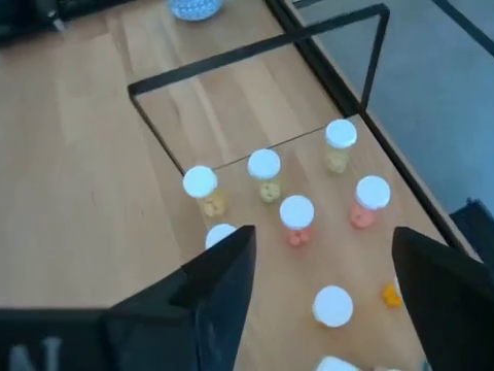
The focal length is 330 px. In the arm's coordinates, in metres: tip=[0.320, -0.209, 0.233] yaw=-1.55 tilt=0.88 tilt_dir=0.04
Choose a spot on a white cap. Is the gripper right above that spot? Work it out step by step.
White cap: pixel (373, 189)
Where the gripper would land: (312, 310)
Gap right in the image ≈ 0.050 m
Gap up in the image ≈ 0.089 m
Image right, in the arm's axes = (cos(yaw), sin(yaw)) = (cos(-1.55), sin(-1.55)) = (0.021, -1.000)
Image up, in the arm's axes = (-sin(yaw), cos(yaw)) = (1.000, 0.021)
Move = gap right × image right + gap up × image up = 0.050 × (0.021, -1.000) + 0.089 × (1.000, 0.021) = (0.090, -0.048) m
Goal = tip + move = (0.320, -0.209) + (0.090, -0.048) = (0.410, -0.257) m
Length of the move = √(0.090² + (-0.048)²) = 0.102 m
Lined up (within 0.02 m)? 0.102 ≥ 0.02, so no
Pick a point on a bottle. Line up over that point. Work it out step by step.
Bottle: pixel (263, 165)
Where the gripper would land: (312, 310)
Gap right in the image ≈ -0.037 m
Gap up in the image ≈ 0.113 m
Image right, in the arm's axes = (cos(yaw), sin(yaw)) = (cos(-1.55), sin(-1.55)) = (0.021, -1.000)
Image up, in the arm's axes = (-sin(yaw), cos(yaw)) = (1.000, 0.021)
Move = gap right × image right + gap up × image up = -0.037 × (0.021, -1.000) + 0.113 × (1.000, 0.021) = (0.112, 0.039) m
Goal = tip + move = (0.320, -0.209) + (0.112, 0.039) = (0.432, -0.170) m
Length of the move = √(0.112² + 0.039²) = 0.119 m
Already lined up (within 0.02 m)? 0.119 ≥ 0.02, so no
